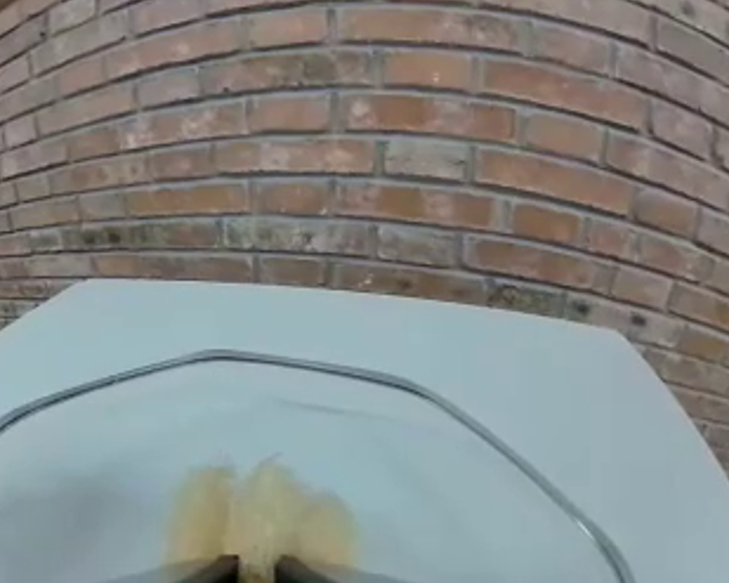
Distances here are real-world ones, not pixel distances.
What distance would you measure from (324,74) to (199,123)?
19.9cm

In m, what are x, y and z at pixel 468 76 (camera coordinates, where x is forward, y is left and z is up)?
(0.471, -0.144, 0.282)

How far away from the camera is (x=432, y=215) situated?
1.777 ft

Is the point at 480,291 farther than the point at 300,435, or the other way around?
the point at 480,291

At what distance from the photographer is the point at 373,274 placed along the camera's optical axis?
1.904 ft

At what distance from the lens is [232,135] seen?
20.22 inches

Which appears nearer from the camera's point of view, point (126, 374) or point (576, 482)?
point (576, 482)

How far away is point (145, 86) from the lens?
1.591 feet

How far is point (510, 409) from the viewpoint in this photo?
290mm

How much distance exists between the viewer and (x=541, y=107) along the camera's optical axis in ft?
1.57

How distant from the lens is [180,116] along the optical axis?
504 mm

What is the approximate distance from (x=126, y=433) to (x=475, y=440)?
0.859 feet

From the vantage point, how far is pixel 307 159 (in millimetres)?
523

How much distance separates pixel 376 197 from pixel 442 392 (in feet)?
1.07

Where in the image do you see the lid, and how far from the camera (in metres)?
[487,492], 0.210 metres

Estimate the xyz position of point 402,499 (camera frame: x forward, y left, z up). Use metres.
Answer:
(0.197, -0.029, -0.123)

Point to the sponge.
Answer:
(255, 534)

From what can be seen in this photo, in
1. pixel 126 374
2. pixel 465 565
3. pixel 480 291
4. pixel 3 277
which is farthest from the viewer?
pixel 3 277

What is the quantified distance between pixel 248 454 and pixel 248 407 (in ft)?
0.16
